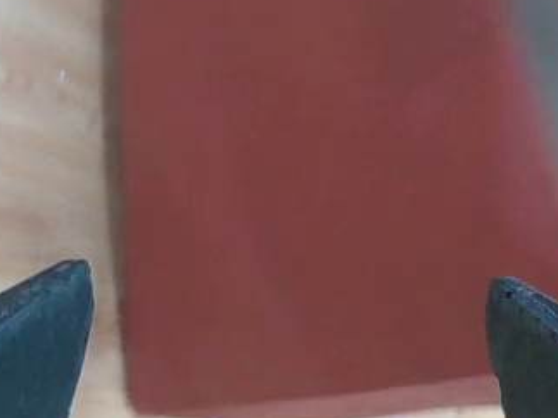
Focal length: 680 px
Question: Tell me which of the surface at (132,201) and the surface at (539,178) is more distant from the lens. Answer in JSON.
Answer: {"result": "surface at (132,201)"}

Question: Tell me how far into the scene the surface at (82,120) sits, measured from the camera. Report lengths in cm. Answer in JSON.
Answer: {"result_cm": 36.5}

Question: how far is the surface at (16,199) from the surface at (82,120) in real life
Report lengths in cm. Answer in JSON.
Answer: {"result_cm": 6.1}

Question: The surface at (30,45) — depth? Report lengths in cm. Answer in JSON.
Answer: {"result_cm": 35.1}

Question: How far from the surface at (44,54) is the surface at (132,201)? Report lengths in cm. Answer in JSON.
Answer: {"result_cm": 9.2}

